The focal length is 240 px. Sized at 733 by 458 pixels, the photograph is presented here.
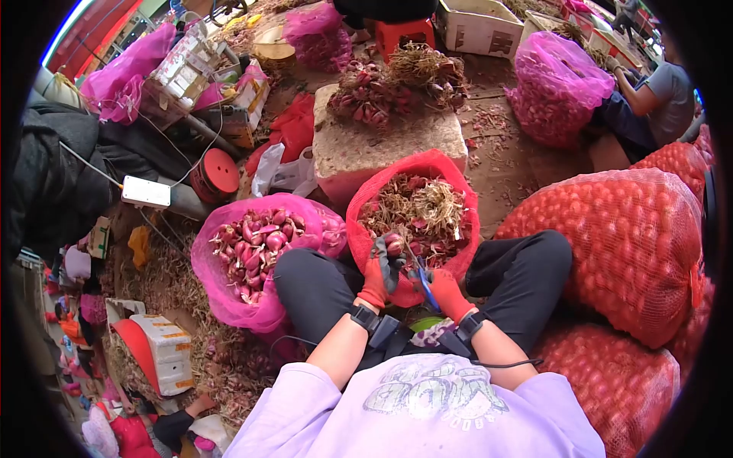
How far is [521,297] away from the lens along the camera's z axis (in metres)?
0.37

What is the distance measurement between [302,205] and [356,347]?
0.38m

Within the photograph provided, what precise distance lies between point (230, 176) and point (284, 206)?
708mm

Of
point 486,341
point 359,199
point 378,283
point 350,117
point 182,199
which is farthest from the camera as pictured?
point 182,199

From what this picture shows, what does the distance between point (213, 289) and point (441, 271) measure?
543mm

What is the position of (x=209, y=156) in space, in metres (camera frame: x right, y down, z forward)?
(-0.764, -0.338, 0.943)

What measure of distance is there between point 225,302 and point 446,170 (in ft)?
2.16

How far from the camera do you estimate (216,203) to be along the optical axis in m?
1.03

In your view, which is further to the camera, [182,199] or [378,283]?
[182,199]

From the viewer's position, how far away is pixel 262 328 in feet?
1.61

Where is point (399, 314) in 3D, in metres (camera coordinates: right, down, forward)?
(0.135, 0.338, 0.825)

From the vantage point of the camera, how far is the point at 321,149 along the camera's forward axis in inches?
26.90

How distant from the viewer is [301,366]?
1.026 feet

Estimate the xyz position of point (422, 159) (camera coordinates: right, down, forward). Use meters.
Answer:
(0.154, -0.169, 0.583)

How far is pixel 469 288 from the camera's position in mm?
658

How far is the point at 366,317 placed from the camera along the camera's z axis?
1.361 feet

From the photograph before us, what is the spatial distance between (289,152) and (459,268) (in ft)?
2.84

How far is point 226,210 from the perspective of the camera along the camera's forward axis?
541mm

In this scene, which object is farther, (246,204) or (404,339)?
(246,204)

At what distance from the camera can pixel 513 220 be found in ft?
2.36

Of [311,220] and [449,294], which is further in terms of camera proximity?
[311,220]

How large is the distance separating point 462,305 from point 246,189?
1.11 m

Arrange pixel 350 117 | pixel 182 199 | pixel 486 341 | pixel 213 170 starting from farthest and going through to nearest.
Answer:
pixel 213 170 > pixel 182 199 > pixel 350 117 > pixel 486 341
